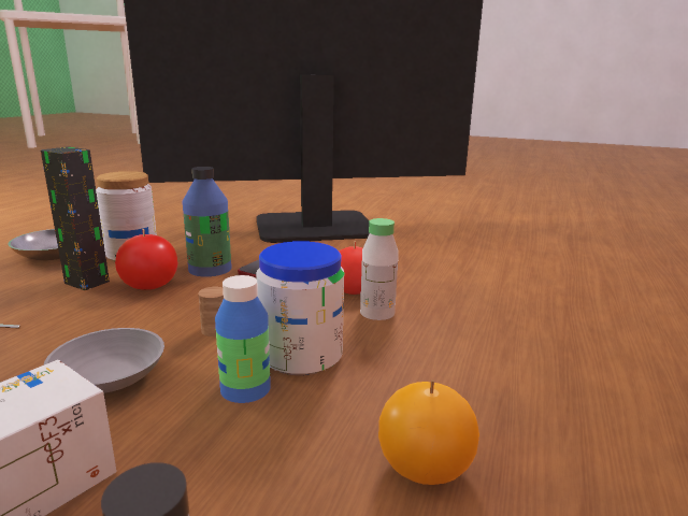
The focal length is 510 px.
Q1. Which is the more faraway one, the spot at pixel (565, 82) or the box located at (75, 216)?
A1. The spot at pixel (565, 82)

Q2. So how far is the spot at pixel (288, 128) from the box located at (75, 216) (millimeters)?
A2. 400 mm

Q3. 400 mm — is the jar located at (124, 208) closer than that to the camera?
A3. No

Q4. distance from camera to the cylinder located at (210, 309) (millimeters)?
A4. 570 mm

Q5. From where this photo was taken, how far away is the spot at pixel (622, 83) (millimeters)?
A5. 2249 mm

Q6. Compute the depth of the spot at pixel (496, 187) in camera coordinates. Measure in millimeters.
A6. 1384 mm

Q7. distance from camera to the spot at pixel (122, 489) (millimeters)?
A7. 192 mm

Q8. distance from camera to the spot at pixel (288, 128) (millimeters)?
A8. 919 mm

